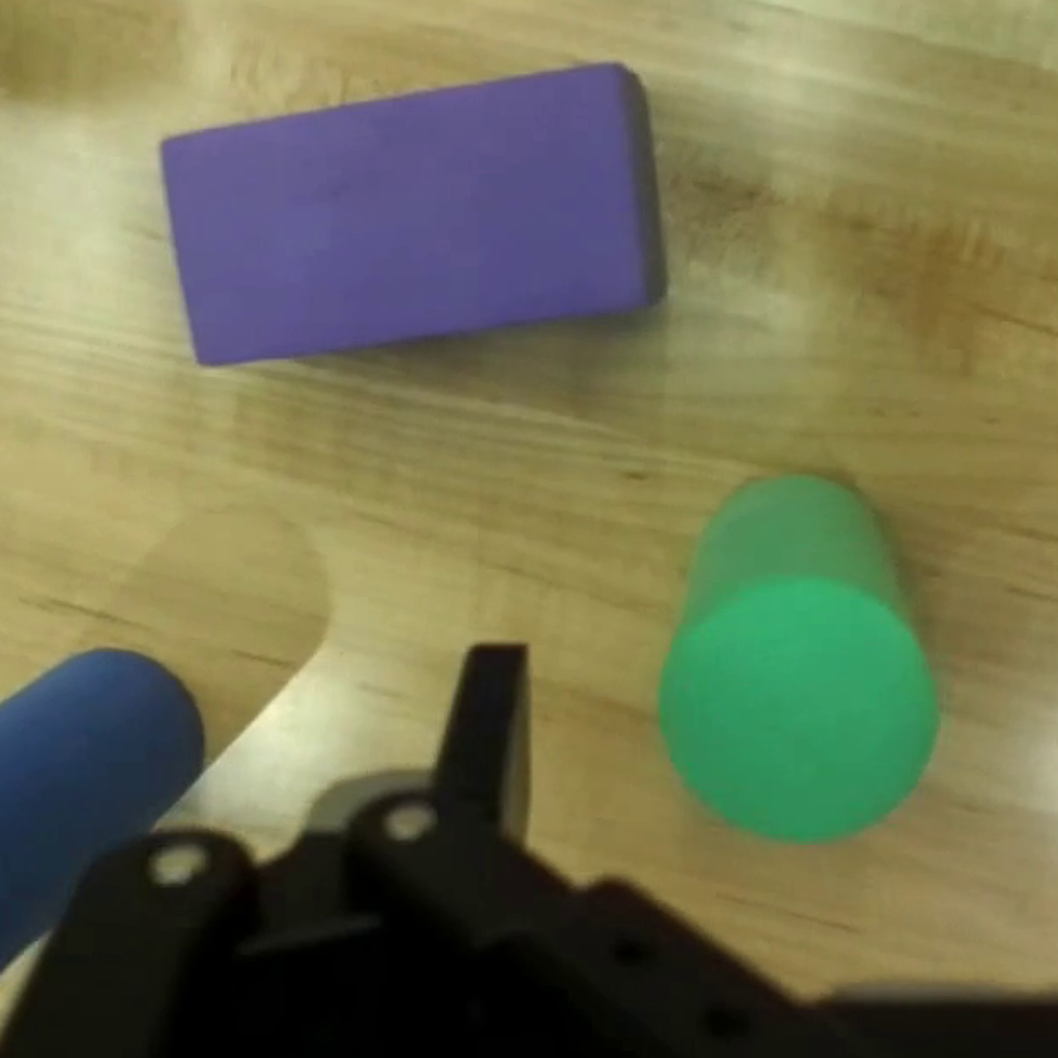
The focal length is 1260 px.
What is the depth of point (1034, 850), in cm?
25.8
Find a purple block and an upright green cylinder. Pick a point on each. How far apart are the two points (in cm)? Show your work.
Purple block: pixel (420, 221), depth ≈ 19.7 cm
Upright green cylinder: pixel (799, 713), depth ≈ 17.1 cm
Difference in the image plane ≈ 9.2 cm
Depth difference = 19.7 - 17.1 = 2.6 cm
Total distance = √(difference in the image plane² + depth difference²) = √(9.2² + 2.6²) = 9.6 cm
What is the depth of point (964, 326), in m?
0.231
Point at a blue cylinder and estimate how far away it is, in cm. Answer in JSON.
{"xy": [43, 797], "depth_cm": 21.9}
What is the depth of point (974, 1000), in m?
0.095
